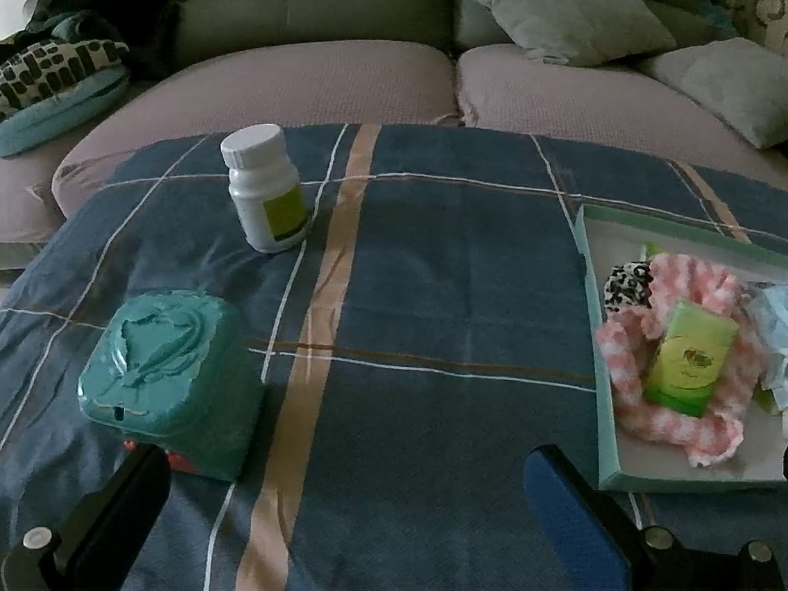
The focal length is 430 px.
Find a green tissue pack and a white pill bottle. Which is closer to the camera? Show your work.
Green tissue pack: at (689, 360), depth: about 18.8 cm
White pill bottle: at (267, 191), depth: about 31.6 cm
Compare the depths: 18.8 < 31.6
Closer to the camera: green tissue pack
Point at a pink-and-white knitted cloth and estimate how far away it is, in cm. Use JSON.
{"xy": [686, 426], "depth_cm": 19.0}
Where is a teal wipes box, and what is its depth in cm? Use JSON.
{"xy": [169, 373], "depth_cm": 18.4}
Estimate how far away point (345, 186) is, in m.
0.40
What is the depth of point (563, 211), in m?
0.35
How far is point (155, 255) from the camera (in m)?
0.37
